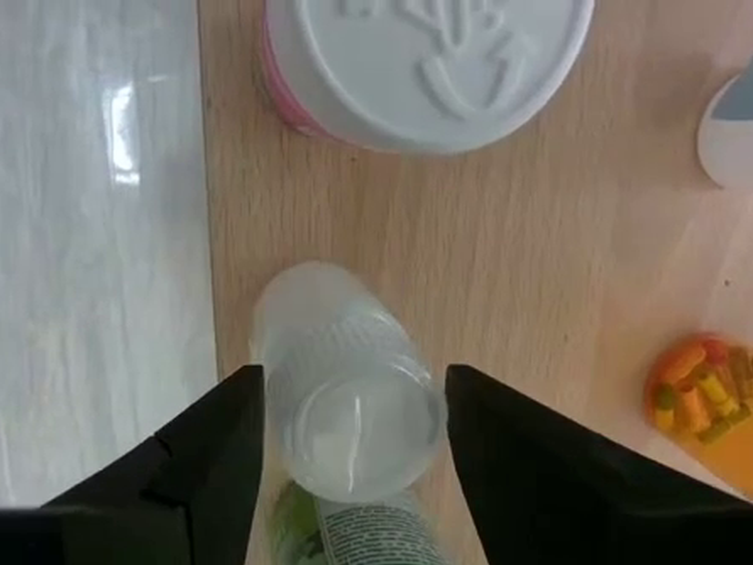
Input: fingertips to the white-capped pink jar under 3 cm? (yes/no)
Output: no
Input: fingertips to the small white bottle at column 356, row 400 under 3 cm? (yes/no)
Output: yes
